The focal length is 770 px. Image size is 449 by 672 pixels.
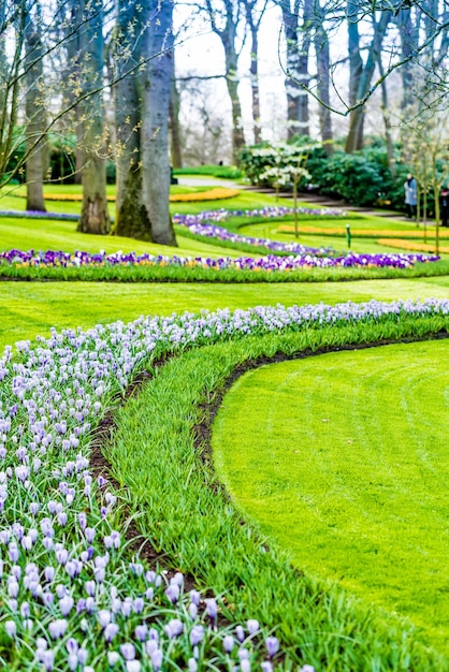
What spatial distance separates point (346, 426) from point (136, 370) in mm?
2283

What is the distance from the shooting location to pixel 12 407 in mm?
6059

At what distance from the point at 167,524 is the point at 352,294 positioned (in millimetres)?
9437

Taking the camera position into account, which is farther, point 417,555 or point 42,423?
point 42,423

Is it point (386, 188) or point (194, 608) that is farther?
point (386, 188)

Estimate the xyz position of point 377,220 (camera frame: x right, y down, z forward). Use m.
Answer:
(6.39, -4.82, 32.12)

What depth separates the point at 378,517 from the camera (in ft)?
15.9

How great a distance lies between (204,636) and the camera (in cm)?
329

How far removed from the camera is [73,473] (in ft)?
16.3

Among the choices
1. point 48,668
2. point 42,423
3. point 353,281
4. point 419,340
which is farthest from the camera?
point 353,281

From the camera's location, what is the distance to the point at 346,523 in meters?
4.75

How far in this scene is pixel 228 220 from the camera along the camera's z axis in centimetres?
2939

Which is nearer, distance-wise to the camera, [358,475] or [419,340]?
[358,475]

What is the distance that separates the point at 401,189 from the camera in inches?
1419

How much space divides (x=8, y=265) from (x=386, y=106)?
29451 mm

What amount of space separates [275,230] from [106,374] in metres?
22.1

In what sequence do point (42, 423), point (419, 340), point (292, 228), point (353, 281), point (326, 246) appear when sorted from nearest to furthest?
point (42, 423)
point (419, 340)
point (353, 281)
point (326, 246)
point (292, 228)

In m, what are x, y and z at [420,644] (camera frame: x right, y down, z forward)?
(0.85, 1.34, 3.35)

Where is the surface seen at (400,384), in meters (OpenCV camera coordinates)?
(1.85, 0.52, 8.12)

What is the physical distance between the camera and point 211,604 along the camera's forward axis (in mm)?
3291

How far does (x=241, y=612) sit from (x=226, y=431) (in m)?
3.01

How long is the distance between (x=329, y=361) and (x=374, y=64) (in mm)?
36685

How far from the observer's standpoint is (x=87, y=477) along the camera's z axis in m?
4.68
